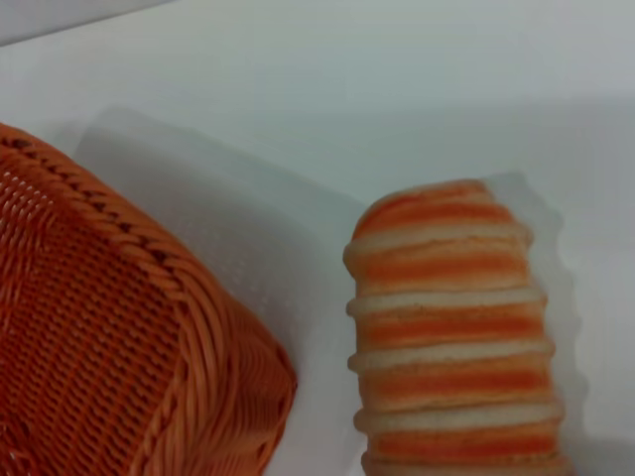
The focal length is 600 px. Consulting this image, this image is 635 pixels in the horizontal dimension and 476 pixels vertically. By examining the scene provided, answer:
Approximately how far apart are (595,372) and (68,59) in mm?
403

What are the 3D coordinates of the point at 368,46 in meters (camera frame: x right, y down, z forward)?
(0.021, -0.093, 0.291)

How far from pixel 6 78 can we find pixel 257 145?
11.40 inches

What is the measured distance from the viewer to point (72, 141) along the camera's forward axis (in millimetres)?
415

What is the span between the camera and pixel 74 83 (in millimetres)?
429

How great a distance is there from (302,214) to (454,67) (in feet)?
0.318

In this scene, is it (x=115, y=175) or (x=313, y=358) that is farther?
(x=115, y=175)

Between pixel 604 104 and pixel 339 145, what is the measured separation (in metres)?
0.116

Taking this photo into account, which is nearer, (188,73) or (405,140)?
(405,140)

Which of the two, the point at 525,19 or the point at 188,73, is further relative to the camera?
the point at 188,73

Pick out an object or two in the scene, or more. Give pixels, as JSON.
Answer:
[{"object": "long bread", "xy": [452, 337]}, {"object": "orange basket", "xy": [120, 347]}]

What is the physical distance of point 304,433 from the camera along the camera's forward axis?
0.277 metres

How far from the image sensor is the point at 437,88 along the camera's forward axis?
0.265m

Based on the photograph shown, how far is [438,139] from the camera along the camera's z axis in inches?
10.21

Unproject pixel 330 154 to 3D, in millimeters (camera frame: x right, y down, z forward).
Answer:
(3, -41, 291)

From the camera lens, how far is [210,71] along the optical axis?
352 mm

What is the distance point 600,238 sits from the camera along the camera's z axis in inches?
8.53

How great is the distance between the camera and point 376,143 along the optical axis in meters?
0.277
